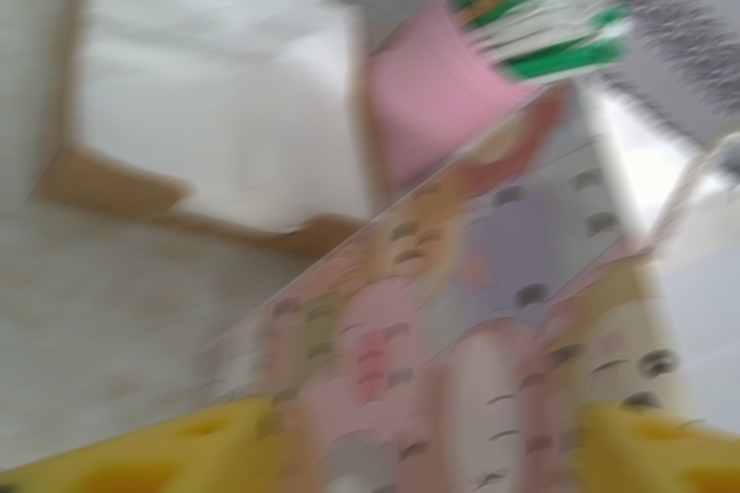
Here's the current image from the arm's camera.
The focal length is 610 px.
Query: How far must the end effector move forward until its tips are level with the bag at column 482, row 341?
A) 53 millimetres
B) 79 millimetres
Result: B
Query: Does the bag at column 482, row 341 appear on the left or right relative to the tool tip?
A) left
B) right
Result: B
